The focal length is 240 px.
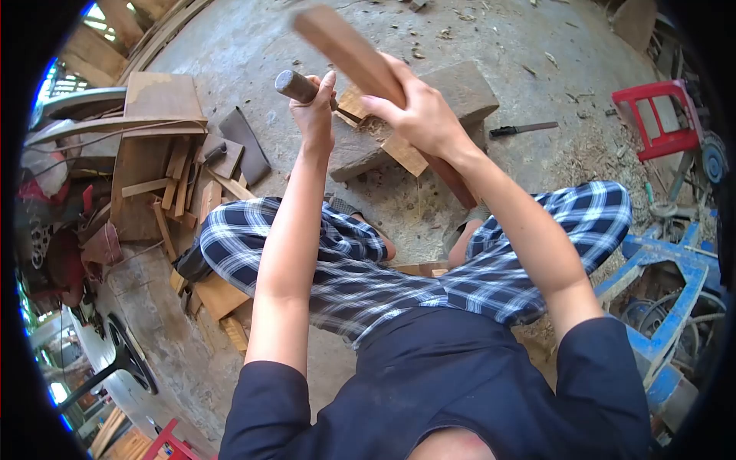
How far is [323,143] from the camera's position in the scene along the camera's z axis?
0.316m

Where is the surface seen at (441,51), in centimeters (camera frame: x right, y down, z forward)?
(21.2, -58.0, 56.8)

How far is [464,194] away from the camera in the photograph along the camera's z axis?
292 mm

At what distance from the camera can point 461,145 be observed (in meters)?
0.222

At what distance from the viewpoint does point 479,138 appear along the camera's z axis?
23.96 inches

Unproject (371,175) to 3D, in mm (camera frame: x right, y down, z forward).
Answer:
(-9, -159, 654)

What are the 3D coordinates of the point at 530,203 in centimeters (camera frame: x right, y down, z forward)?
(16.6, -3.1, 21.2)

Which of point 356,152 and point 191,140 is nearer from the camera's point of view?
point 356,152

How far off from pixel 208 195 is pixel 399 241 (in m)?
0.643

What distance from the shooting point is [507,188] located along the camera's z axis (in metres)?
0.217

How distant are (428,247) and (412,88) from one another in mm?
505

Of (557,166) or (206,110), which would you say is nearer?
(557,166)

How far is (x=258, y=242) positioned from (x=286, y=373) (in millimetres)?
201

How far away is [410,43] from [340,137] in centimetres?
43.7

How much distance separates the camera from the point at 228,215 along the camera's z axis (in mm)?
310

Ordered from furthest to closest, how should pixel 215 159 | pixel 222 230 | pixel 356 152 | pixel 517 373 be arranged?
pixel 215 159, pixel 356 152, pixel 222 230, pixel 517 373

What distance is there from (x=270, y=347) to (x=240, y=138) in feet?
2.328

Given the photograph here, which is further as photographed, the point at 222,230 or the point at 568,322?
the point at 222,230

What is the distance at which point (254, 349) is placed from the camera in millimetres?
197

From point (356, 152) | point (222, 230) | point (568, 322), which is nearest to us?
point (568, 322)

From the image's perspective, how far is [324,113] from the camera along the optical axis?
0.990 feet

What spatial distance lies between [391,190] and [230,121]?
59.9 cm

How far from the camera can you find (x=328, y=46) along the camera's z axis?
0.697ft
